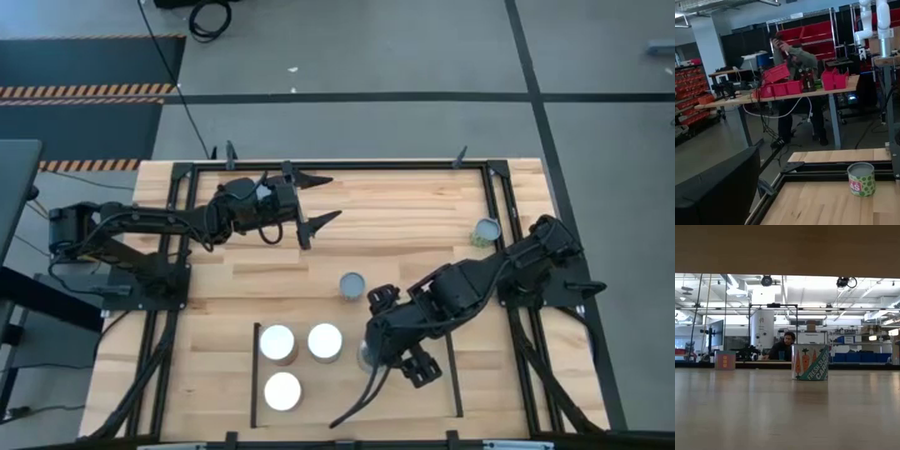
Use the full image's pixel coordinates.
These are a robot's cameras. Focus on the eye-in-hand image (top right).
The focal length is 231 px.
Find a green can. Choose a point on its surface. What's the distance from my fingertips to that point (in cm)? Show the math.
Where the fingertips would meet: at (836, 160), depth ~ 11.0 cm
Green can: at (861, 179), depth ~ 53.0 cm
Forward = object depth - fingertip depth = 53.0 - 11.0 = 42.0 cm
Right of the fingertips ~ 9.5 cm
Down from the fingertips ~ 11.6 cm
Distance = sqrt(forward**2 + right**2 + down**2) = sqrt(42.0**2 + 9.5**2 + 11.6**2) = 44.6 cm
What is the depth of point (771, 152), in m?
2.93
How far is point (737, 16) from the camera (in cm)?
498.2
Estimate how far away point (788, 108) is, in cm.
273.2
